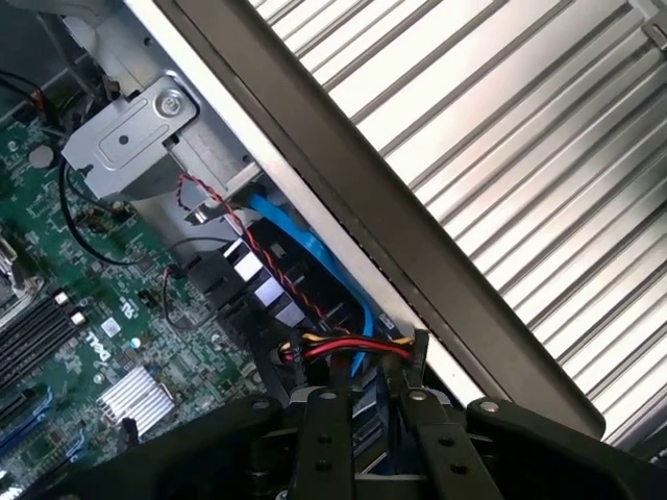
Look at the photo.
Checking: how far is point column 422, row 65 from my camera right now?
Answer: About 374 millimetres from the camera.
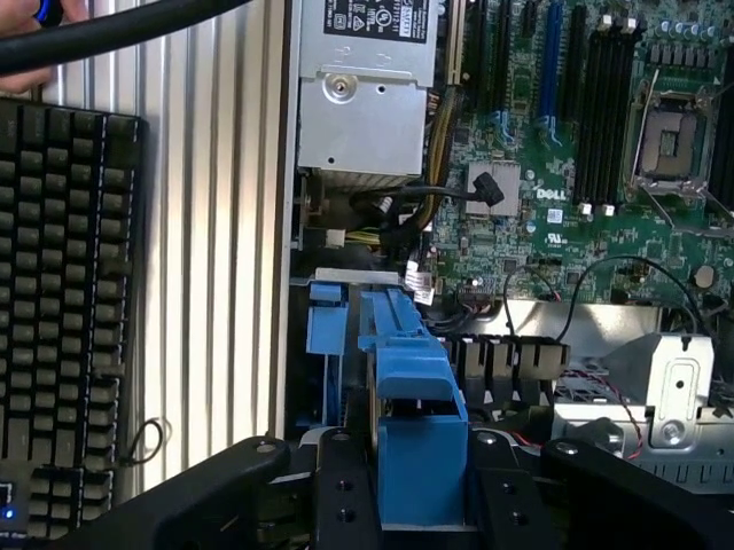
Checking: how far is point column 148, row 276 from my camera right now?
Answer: About 392 millimetres from the camera.
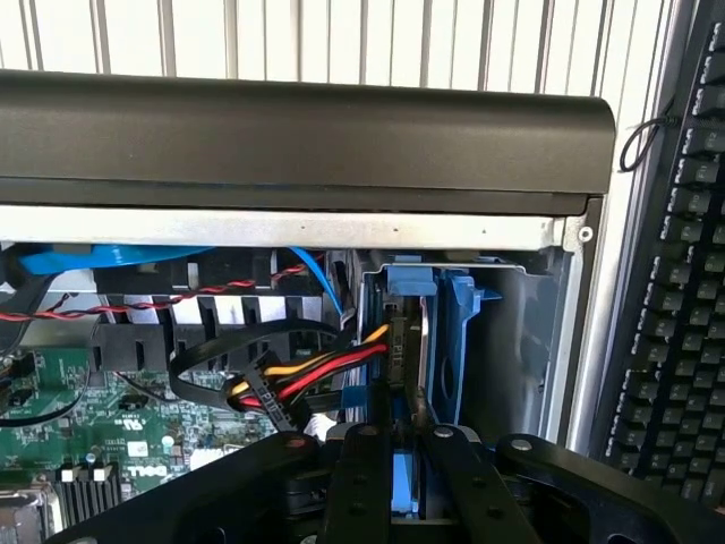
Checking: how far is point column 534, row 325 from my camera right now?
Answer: About 184 millimetres from the camera.
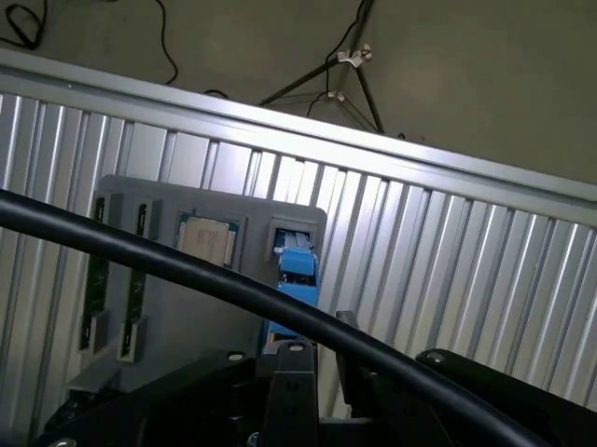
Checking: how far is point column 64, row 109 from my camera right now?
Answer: About 328 millimetres from the camera.
